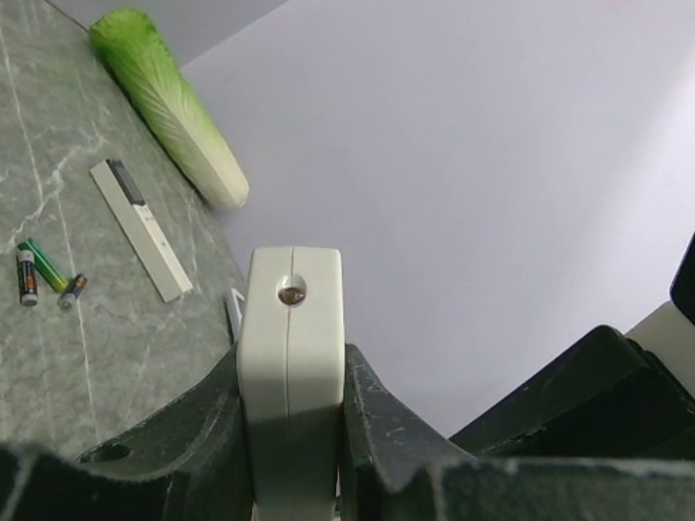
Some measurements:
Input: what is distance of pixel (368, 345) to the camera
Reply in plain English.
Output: Pixel (368, 345) lies at roughly 84.7 centimetres from the camera.
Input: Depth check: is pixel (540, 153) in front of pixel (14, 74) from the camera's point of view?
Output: Nope.
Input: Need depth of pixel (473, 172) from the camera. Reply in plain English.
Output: From the viewpoint of this photo, pixel (473, 172) is 83.9 centimetres away.
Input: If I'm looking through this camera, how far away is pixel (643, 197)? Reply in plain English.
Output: The distance from the camera to pixel (643, 197) comes out to 80.3 centimetres.
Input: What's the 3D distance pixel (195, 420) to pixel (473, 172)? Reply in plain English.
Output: The distance of pixel (195, 420) from pixel (473, 172) is about 79.5 centimetres.
